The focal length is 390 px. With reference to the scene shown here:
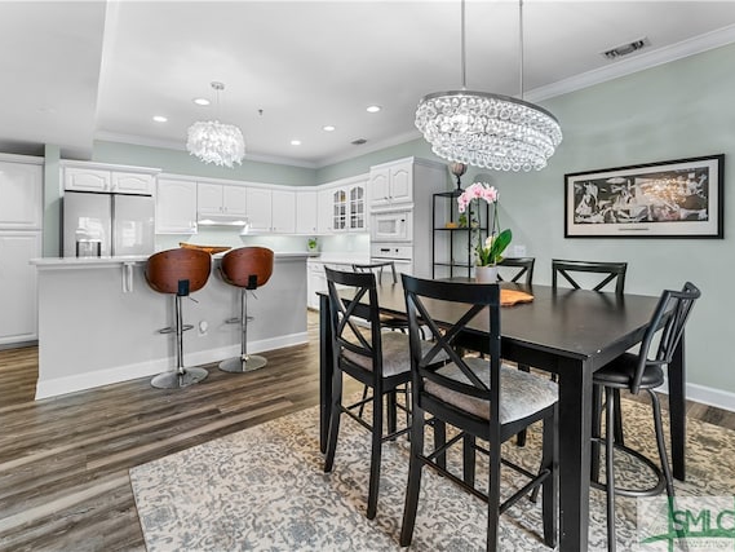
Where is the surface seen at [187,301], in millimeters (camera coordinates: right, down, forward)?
(-1659, 238, 3541)

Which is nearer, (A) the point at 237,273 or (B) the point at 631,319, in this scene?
(B) the point at 631,319

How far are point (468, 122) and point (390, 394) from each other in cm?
164

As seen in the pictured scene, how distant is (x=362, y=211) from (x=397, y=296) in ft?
12.5

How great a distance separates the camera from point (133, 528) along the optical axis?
156 centimetres

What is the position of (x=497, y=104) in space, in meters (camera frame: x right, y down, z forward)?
(0.73, -0.97, 2.21)

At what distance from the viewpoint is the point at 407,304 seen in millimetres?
1465

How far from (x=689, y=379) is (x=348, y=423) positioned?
8.68ft

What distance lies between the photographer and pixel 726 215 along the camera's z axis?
9.18ft

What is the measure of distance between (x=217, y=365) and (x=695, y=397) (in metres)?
3.90

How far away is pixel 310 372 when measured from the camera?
340 cm

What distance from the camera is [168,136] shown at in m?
5.30

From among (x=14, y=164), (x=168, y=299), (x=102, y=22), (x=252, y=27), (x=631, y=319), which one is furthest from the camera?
(x=14, y=164)

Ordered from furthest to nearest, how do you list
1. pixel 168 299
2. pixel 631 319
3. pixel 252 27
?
pixel 168 299 → pixel 252 27 → pixel 631 319

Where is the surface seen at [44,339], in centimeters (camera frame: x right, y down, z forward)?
(-241, 47, 284)

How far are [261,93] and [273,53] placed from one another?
0.88 meters

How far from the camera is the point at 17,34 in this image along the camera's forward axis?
209 centimetres

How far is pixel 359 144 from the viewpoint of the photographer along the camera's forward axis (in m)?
5.88

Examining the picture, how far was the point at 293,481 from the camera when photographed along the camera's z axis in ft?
6.20

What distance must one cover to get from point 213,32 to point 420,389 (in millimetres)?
2793

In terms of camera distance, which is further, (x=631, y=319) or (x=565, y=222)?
(x=565, y=222)

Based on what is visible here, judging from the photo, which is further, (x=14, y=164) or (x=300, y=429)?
(x=14, y=164)

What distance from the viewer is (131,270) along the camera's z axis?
3113 mm
